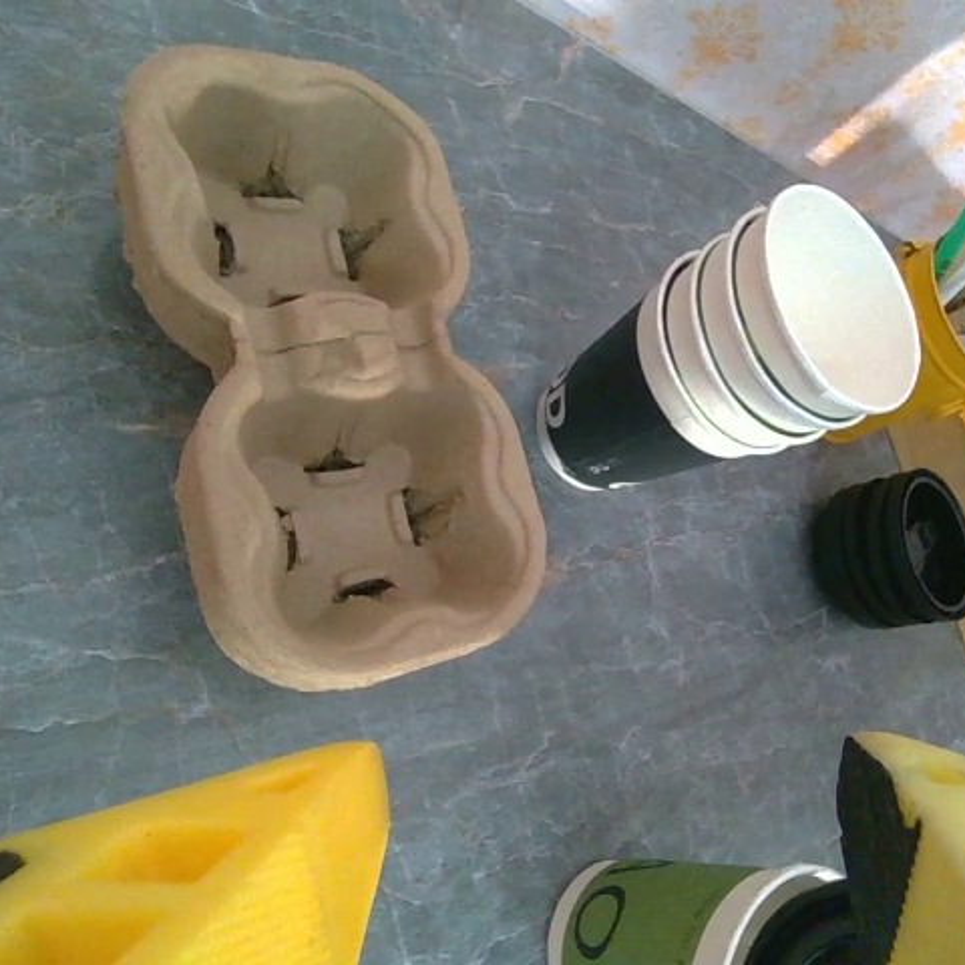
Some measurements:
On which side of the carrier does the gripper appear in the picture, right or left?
Right
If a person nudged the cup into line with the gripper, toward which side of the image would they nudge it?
Left
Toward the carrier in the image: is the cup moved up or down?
Up
